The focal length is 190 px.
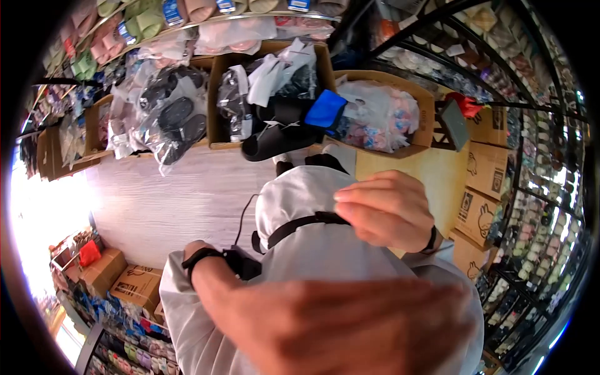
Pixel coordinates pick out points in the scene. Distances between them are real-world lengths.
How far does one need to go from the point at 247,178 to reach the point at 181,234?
2.872 feet

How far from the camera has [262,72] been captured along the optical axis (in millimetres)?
502

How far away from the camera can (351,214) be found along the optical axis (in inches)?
5.94

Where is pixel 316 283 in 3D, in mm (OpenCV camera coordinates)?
(5, 50, 93)

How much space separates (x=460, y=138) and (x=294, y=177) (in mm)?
1545

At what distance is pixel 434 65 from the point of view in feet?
2.013

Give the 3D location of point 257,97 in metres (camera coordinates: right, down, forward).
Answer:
(-0.147, -0.275, 0.517)

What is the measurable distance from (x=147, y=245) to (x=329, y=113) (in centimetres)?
209.1

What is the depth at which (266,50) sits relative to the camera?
0.592m

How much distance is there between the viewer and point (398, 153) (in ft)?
3.988

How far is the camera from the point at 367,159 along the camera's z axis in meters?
1.680

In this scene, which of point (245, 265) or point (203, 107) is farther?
point (203, 107)

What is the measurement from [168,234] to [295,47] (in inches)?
74.09

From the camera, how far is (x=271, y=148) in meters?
0.606

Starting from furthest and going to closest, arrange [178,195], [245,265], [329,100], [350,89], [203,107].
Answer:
[178,195]
[350,89]
[203,107]
[329,100]
[245,265]

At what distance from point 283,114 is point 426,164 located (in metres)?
2.043

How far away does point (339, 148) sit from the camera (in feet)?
5.006

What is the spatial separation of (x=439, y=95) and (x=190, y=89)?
2.089 metres

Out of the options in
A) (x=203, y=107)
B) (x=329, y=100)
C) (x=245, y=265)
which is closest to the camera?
(x=245, y=265)

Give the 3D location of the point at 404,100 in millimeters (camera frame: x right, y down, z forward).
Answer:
(681, -611, 1101)

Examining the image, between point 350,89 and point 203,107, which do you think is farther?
point 350,89

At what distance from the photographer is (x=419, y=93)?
3.311 feet
